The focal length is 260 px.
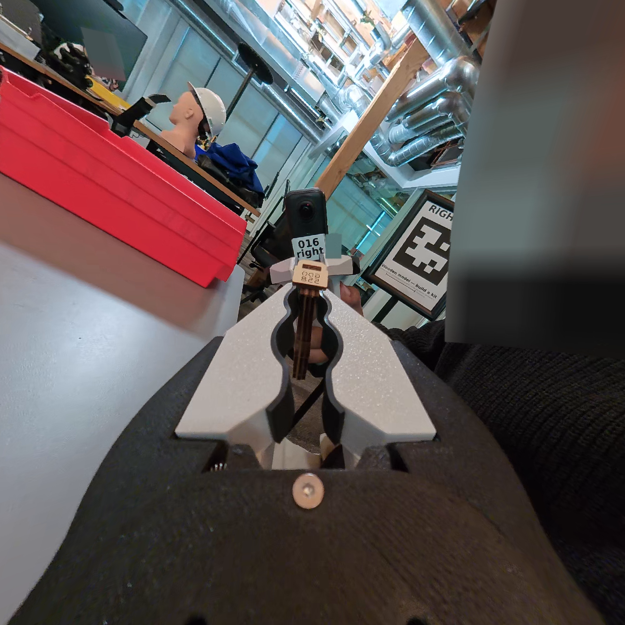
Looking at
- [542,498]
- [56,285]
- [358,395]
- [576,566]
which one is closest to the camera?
[358,395]

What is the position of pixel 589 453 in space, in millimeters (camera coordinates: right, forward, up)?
(176, 167, -90)

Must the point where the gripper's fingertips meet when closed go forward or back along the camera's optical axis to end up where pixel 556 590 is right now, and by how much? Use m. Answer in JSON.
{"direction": "back", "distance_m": 0.111}

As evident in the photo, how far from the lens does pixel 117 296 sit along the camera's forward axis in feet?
0.83

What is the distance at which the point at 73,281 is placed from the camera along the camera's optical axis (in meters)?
0.23

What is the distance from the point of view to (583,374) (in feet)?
0.64

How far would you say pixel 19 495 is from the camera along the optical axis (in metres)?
0.11

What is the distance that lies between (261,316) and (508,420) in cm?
22.8

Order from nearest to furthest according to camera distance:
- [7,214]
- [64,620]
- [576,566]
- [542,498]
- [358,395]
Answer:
[64,620] < [358,395] < [576,566] < [542,498] < [7,214]

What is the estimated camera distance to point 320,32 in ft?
11.16

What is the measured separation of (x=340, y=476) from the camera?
0.05 metres

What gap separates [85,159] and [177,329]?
23.4cm

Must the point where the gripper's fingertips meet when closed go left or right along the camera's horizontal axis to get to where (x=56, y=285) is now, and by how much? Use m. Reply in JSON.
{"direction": "left", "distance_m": 0.210}

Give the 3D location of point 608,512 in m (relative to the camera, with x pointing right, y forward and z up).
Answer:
(0.172, 0.152, -0.116)

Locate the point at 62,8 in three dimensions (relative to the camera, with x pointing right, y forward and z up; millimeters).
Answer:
(-3420, 3585, 4154)

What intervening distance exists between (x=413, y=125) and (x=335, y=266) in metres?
3.38

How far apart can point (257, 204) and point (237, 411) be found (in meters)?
1.81

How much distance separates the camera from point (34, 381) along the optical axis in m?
0.15

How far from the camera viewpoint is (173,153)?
1.41 meters

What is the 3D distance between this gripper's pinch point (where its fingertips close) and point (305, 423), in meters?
1.56

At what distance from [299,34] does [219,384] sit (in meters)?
5.16

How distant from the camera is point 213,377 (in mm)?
79

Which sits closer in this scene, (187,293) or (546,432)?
(546,432)

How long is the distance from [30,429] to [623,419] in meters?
0.33

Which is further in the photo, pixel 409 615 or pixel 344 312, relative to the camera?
pixel 344 312

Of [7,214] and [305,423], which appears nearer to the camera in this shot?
[7,214]

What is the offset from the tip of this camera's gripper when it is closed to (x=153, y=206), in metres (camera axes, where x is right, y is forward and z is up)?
(-0.204, 0.185, 0.122)
